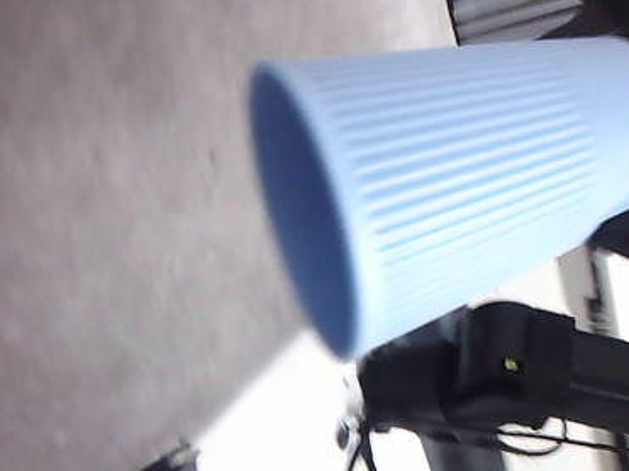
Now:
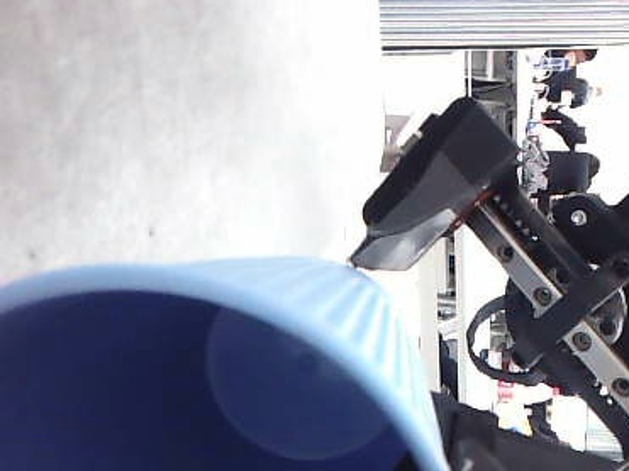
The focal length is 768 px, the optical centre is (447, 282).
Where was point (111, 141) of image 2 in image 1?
[161, 73]
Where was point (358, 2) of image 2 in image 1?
out of view
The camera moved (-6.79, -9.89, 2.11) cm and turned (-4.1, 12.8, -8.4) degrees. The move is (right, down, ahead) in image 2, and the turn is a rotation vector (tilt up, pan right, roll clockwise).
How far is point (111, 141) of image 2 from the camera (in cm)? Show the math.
In image 1: (161, 73)
Lens distortion: small
With the camera's turn undone = (161, 73) rotated by (4.1, -12.8, 8.4) degrees = (-21, -75)
Shift in y = -75 - 141 = -216 px
Pixels from centre = -75 - 282 = -357 px
Depth = (focal length * move down - pixels from centre * move ahead) / shift = (768 * (-9.89) - (-357) * 2.11) / (-216) = (-7595.52 - (-753.27)) / (-216) = -6842.25 / (-216) = 31.7 cm
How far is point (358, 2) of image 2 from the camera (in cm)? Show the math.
In image 1: out of view, so can't triangulate
Estimated depth: about 68.0 cm
